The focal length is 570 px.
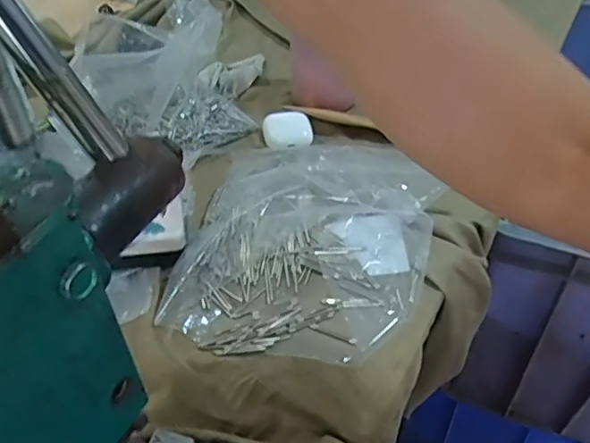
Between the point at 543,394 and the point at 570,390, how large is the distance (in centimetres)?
3.7

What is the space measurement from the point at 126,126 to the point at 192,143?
0.070 m

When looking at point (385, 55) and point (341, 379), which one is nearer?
point (385, 55)

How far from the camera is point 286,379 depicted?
0.387 m

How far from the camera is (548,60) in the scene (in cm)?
24.8

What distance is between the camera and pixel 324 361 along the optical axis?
0.403m

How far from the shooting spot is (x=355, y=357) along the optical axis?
1.328ft

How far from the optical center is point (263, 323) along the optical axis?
0.427 m

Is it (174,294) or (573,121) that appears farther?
(174,294)

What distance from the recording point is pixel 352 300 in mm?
442

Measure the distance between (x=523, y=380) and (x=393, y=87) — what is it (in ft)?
2.012

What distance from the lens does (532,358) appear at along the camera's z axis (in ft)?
2.286

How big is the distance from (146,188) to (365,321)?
10.45 inches

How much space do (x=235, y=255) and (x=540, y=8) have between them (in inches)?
32.45

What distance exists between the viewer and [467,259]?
1.522ft

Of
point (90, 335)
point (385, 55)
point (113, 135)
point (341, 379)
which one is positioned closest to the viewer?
point (90, 335)

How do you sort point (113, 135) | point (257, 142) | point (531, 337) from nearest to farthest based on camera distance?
point (113, 135)
point (257, 142)
point (531, 337)

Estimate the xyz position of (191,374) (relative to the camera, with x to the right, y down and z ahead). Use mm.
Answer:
(-72, 108, 398)

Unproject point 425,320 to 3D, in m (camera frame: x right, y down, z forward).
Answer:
(0.100, 0.076, 0.435)

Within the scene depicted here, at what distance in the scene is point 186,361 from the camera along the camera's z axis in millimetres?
408

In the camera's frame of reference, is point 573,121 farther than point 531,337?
No

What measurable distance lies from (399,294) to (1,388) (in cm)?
34.6

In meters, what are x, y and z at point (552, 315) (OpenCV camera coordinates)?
(0.285, 0.105, 0.630)
